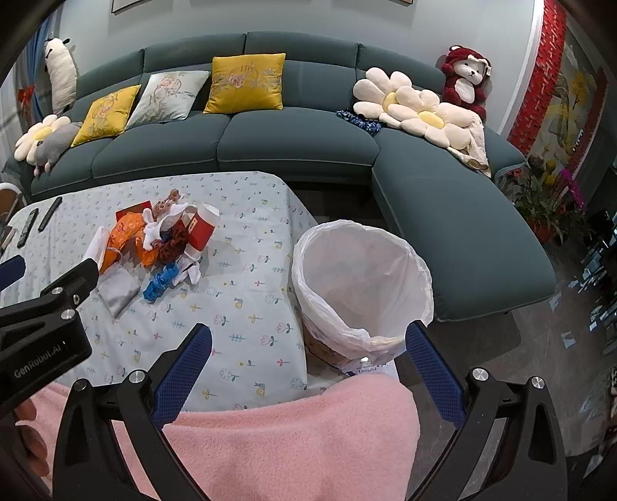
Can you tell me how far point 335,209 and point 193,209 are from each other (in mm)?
930

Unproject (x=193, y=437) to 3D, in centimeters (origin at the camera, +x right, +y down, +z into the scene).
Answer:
(-12.7, 19.5, 18.4)

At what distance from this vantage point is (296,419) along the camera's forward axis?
22.6cm

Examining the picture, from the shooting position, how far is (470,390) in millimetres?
61

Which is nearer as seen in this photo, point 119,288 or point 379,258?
point 119,288

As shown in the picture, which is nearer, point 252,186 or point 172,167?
point 252,186

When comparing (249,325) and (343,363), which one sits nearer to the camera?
(249,325)

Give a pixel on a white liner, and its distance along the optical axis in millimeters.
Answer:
(363, 285), 564 millimeters

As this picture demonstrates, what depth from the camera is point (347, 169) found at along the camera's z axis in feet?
3.268

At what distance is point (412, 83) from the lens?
3.922 feet

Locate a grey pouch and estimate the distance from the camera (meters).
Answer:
(118,287), 0.319 meters

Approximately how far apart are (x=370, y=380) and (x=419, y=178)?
76.7cm

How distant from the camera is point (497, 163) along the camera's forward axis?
0.994 metres

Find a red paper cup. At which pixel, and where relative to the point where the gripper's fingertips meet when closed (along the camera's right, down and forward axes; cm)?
(203, 227), offset (-17.6, -8.8, 23.4)

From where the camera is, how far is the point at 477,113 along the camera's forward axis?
1187mm

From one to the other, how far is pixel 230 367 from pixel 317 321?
0.140m

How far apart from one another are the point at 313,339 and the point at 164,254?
0.933ft

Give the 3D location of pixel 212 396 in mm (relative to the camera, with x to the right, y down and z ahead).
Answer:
(-130, 183, 261)

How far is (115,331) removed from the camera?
11.12 inches

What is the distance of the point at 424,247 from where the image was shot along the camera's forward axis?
25.07 inches
